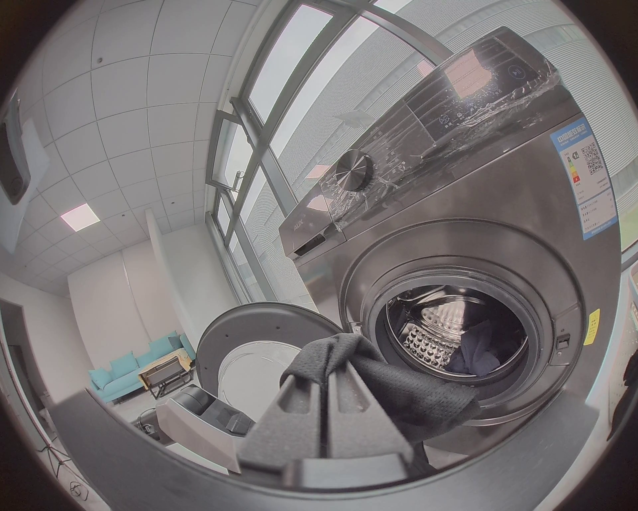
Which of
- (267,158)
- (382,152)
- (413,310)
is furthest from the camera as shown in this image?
(267,158)

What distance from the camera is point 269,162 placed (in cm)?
154.1

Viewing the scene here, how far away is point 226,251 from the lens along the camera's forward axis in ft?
11.570

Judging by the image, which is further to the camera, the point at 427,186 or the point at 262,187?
the point at 262,187

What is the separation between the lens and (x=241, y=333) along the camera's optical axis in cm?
35.0

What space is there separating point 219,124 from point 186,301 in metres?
3.213

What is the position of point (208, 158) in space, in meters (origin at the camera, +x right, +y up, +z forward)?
(-1.649, 1.438, 2.080)

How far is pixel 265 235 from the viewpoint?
2.254 metres

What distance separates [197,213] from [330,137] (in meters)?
3.557

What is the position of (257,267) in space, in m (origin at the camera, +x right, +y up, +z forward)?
(-1.020, -0.205, 2.716)

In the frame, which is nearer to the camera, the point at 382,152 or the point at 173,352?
the point at 382,152

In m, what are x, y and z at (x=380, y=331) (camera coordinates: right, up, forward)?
(0.136, -0.169, 0.351)

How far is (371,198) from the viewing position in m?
0.226

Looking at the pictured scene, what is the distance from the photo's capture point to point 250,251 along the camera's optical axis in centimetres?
269.6

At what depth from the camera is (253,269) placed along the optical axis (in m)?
2.804

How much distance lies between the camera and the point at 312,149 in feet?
4.112

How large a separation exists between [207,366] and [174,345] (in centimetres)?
332.8

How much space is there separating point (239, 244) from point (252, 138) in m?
1.772

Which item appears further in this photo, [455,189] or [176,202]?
[176,202]

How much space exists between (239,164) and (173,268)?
265.6cm

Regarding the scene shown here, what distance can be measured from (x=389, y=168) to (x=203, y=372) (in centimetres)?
58.2

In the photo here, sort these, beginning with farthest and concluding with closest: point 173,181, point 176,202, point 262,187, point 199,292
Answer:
point 199,292
point 176,202
point 173,181
point 262,187

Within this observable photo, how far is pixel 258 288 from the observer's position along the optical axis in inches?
117.22
